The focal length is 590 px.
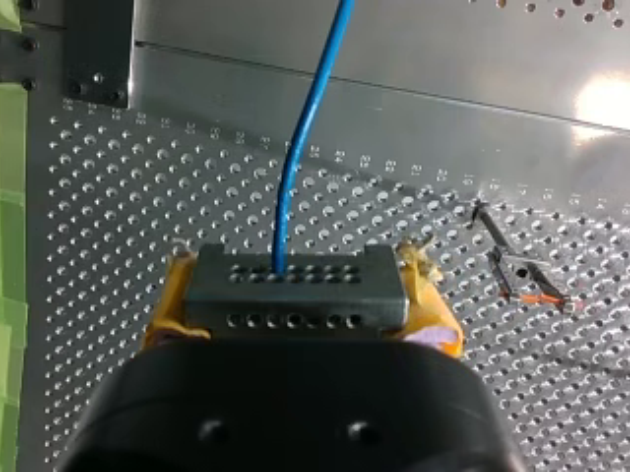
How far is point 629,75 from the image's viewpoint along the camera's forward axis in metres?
0.44

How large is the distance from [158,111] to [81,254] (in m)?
0.15

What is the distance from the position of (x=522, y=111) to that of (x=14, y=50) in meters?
0.40

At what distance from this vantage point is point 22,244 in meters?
0.51

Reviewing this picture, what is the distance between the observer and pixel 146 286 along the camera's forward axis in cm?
52.1

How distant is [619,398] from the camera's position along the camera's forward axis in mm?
530

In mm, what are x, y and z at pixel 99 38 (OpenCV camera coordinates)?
(-163, -149, 449)

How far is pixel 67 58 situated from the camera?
0.46 metres

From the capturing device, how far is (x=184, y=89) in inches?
18.11

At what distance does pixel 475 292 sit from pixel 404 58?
20.4 cm

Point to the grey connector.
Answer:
(292,282)

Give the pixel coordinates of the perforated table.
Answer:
(174, 197)

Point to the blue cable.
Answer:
(302,138)

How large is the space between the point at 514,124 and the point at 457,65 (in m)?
0.07

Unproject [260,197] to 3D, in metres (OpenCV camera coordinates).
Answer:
(-0.045, -0.032, 0.488)

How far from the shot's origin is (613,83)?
445mm

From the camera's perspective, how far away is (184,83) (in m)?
0.46
